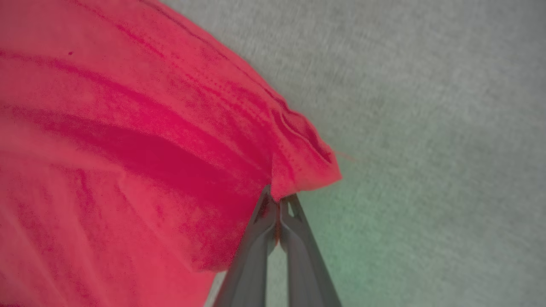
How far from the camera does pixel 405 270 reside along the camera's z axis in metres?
0.127

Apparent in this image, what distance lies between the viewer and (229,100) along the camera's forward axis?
0.111 meters

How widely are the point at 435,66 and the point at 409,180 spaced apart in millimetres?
66

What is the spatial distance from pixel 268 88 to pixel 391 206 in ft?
0.325

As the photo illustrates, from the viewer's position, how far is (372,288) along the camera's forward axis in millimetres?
129

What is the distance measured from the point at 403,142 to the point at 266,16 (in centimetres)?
10.6

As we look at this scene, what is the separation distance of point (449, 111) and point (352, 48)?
6.5 cm

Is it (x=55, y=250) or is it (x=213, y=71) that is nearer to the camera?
(x=213, y=71)

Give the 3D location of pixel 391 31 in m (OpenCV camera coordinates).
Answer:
(0.066, -0.068, 0.116)

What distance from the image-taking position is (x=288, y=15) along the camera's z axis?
0.387ft

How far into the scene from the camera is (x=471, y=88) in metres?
0.115

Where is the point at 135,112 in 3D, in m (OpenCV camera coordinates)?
(-0.075, -0.022, 0.114)

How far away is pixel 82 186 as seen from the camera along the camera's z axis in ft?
0.443

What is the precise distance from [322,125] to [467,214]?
0.101m

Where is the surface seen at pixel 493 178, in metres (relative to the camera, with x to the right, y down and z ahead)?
(0.129, 0.015, 0.118)

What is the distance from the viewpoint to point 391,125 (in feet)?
0.390

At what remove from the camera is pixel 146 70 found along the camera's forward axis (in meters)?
0.112

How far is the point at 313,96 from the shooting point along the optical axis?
0.120m

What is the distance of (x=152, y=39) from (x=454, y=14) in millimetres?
168

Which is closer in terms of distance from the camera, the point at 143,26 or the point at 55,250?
the point at 143,26
